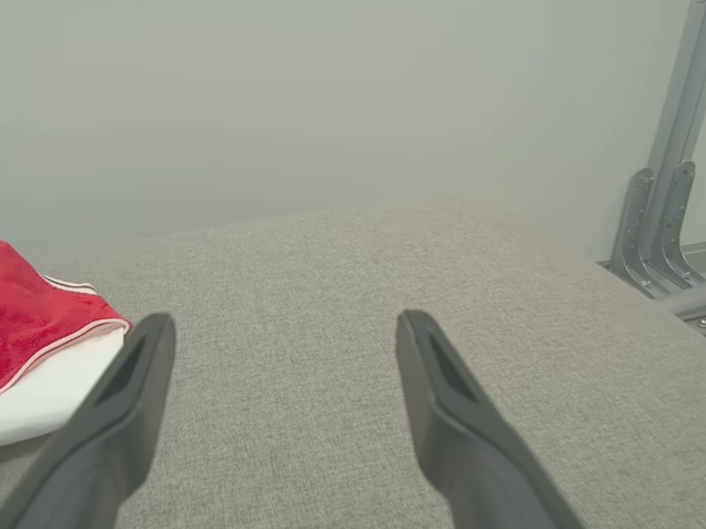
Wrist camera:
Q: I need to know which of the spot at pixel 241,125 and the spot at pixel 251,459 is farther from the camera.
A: the spot at pixel 241,125
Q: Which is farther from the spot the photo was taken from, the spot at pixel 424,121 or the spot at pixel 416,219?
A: the spot at pixel 424,121
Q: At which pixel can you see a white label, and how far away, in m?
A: not in frame
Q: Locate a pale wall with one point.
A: 290,4
